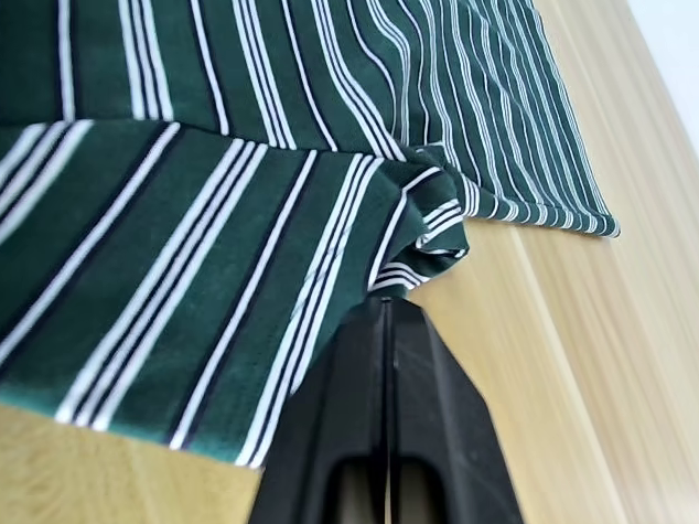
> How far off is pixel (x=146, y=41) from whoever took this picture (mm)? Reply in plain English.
Roughly 134mm.
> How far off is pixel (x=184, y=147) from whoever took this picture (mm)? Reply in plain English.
Roughly 129mm.
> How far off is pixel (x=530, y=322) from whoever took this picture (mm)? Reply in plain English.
Roughly 213mm.
